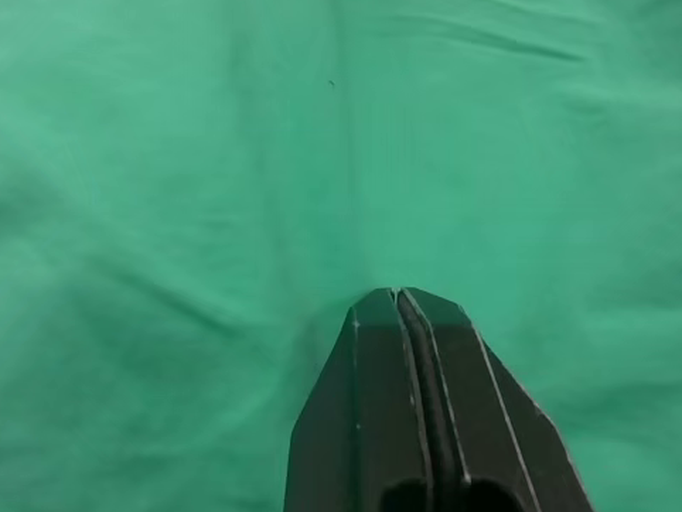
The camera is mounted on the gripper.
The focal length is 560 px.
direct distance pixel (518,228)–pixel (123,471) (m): 0.080
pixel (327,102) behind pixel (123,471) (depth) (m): 0.030
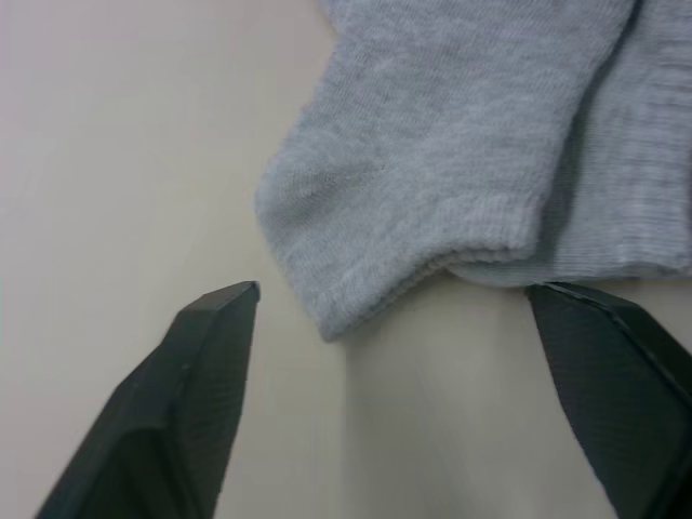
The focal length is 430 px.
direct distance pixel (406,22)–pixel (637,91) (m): 0.064
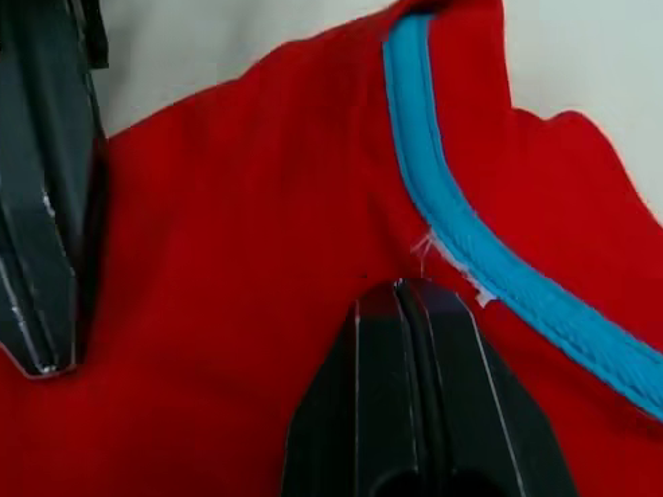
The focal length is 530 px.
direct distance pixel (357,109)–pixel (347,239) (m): 0.028
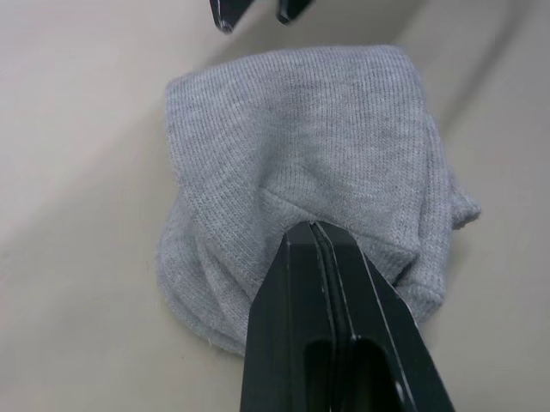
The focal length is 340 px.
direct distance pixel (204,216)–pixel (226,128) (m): 0.028
